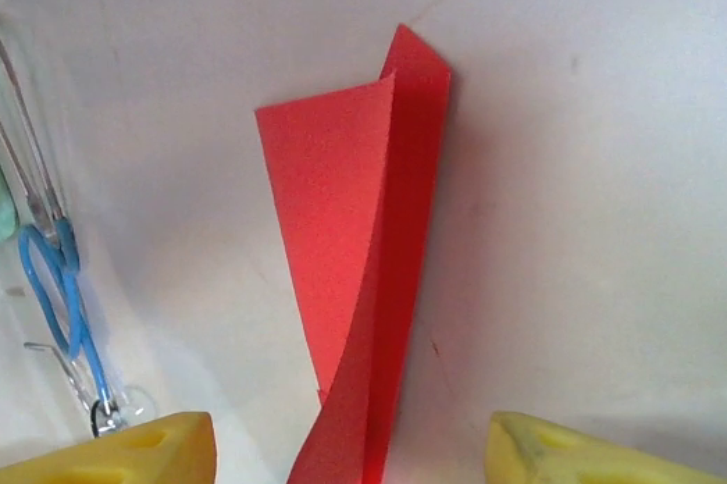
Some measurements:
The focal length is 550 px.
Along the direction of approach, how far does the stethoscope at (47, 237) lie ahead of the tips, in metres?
about 0.313 m
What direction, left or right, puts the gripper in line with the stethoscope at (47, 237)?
left
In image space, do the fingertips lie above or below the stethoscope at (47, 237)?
below
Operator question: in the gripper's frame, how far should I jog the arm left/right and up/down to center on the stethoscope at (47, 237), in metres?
left: 0.237 m / down: 0.114 m
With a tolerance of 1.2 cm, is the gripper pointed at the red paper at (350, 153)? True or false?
false
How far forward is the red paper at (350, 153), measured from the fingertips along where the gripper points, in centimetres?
about 6.9 cm
